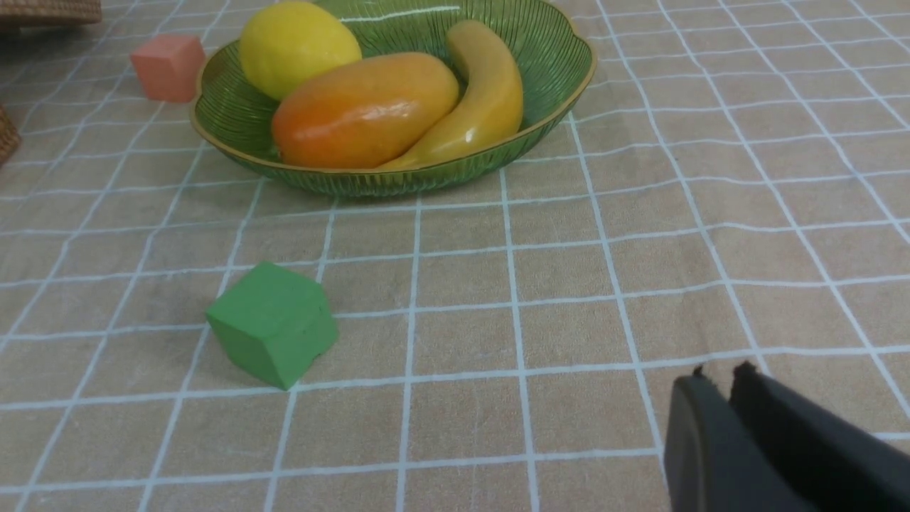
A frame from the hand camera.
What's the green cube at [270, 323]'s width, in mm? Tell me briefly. Around 51 millimeters, I'd say.
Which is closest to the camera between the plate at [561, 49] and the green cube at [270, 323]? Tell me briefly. The green cube.
